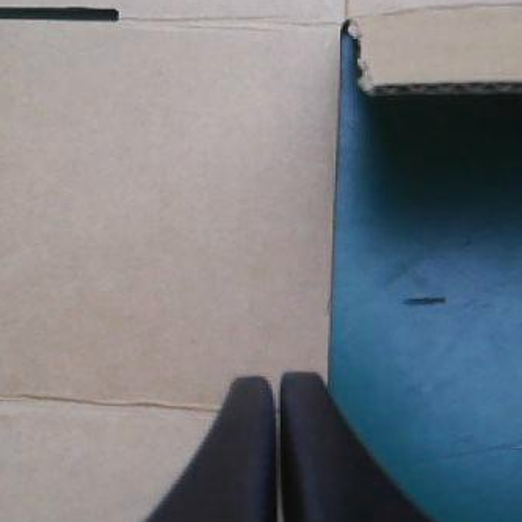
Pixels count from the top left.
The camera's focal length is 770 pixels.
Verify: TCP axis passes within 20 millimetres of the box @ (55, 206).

no

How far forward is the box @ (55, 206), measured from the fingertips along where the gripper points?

8.6 centimetres

